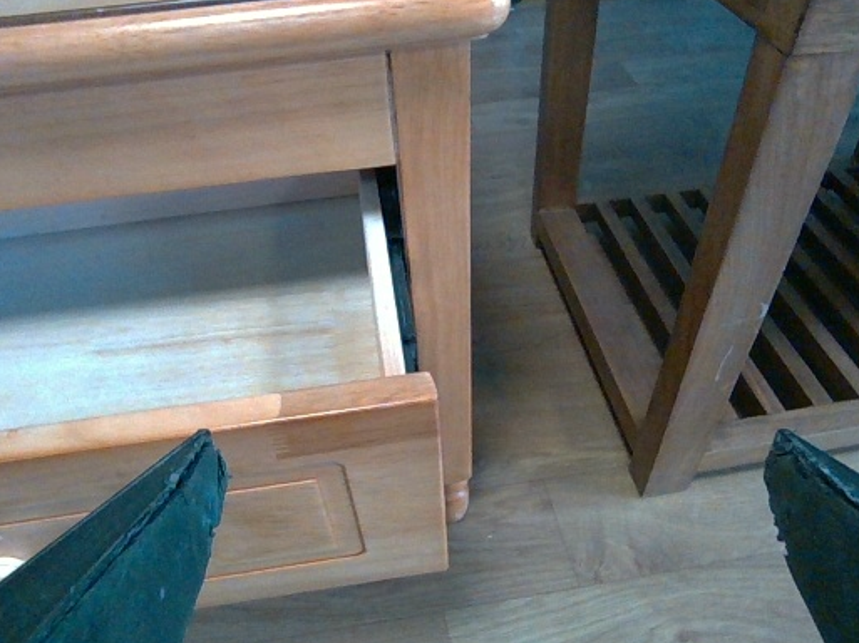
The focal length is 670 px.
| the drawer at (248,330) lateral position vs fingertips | 12 cm to the left |
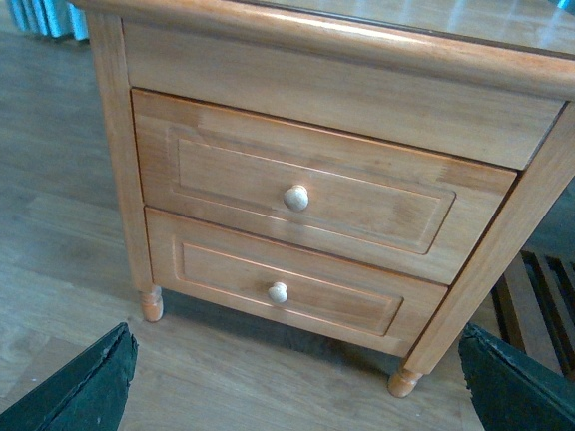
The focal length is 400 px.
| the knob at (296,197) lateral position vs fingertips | 3 cm to the right |
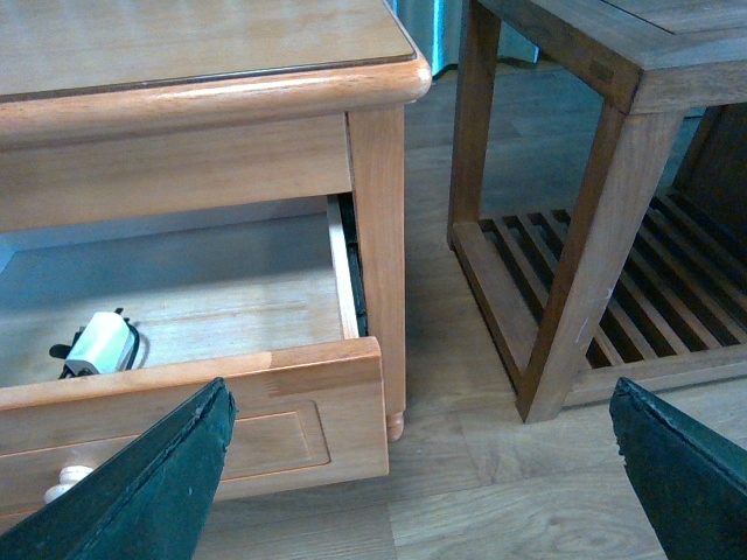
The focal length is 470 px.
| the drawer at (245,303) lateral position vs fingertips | 12 cm to the left |
